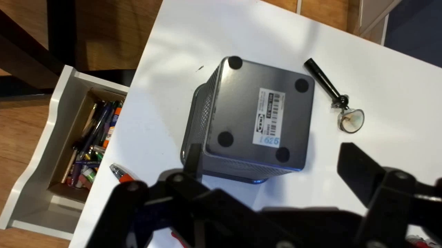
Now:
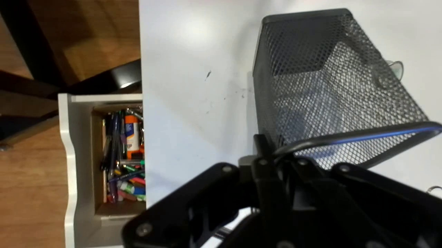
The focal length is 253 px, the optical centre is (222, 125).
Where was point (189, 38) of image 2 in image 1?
[195, 33]
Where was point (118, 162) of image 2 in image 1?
[93, 147]
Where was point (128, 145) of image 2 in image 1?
[108, 134]
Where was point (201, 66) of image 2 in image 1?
[197, 58]
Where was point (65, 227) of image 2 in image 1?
[11, 192]
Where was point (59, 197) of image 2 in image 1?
[18, 174]
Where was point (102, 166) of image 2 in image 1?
[75, 146]
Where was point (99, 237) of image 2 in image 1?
[40, 216]
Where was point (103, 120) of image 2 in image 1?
[94, 104]
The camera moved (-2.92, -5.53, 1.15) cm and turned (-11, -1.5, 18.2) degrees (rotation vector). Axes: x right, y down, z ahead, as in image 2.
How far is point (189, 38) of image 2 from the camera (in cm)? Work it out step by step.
In image 1: (195, 33)
Lens distortion: small
Corrected for the turn = (195, 33) rotated by (11, 1.5, -18.2) degrees = (162, -12)
Parallax in y = -12 − 38 = -50 px
Pixels from centre = -12 − 125 = -137 px
Depth = (focal length × move down − pixels from centre × move ahead) ÷ parallax = (253 × (-5.53) − (-137) × 1.15) ÷ (-50) = (-1399.09 − (-157.55)) ÷ (-50) = -1241.54 ÷ (-50) = 24.8 cm
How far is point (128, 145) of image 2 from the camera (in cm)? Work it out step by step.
In image 1: (108, 134)
Lens distortion: small
Corrected for the turn = (108, 134) rotated by (11, 1.5, -18.2) degrees = (117, 120)
Parallax in y = 120 − 145 = -25 px
Pixels from centre = 120 − 125 = -5 px
Depth = (focal length × move down − pixels from centre × move ahead) ÷ parallax = (253 × (-5.53) − (-5) × 1.15) ÷ (-25) = (-1399.09 − (-5.75)) ÷ (-25) = -1393.34 ÷ (-25) = 55.7 cm
